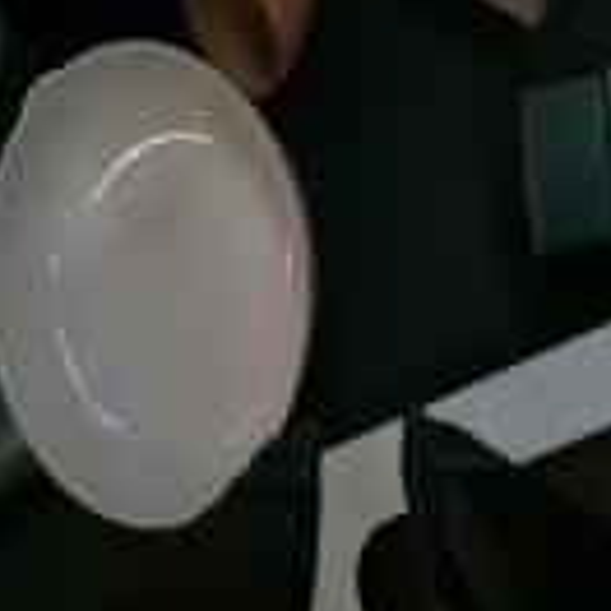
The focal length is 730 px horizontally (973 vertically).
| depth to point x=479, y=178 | 236 mm |
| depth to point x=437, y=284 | 235 mm |
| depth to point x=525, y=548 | 89 mm |
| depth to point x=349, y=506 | 213 mm |
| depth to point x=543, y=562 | 86 mm |
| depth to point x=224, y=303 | 246 mm |
